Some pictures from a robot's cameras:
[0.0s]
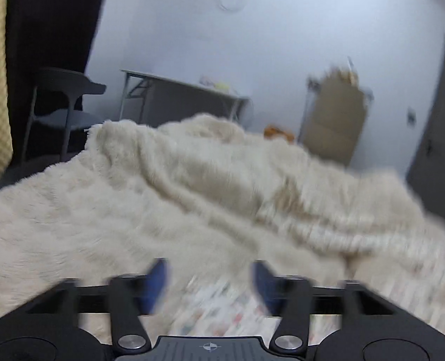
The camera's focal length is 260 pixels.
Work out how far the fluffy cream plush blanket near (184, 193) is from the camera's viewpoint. 59.6 cm.
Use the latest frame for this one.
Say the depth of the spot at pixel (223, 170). 66.4 cm.
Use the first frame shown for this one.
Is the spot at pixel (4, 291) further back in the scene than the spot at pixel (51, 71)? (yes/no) No.
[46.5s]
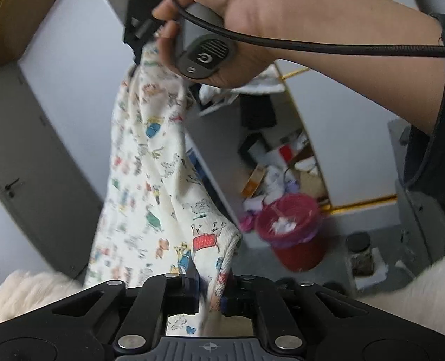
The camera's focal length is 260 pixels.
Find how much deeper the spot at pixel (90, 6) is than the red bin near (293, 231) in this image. 47.8 cm.
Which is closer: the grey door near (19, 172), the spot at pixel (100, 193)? The grey door near (19, 172).
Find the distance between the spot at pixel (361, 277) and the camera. 89.1 cm.
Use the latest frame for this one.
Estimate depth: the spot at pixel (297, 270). 105.9 cm.
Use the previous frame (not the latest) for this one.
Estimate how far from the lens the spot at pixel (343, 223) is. 61.2 cm.
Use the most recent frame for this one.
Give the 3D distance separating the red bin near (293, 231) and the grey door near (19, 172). 210.3 cm.
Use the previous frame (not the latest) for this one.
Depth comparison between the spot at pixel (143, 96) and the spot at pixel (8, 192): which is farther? The spot at pixel (143, 96).
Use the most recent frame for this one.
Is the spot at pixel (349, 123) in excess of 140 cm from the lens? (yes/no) No.
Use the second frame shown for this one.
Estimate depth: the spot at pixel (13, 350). 4.0 cm.
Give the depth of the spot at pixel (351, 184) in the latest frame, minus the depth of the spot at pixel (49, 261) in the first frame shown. 59.0 cm.
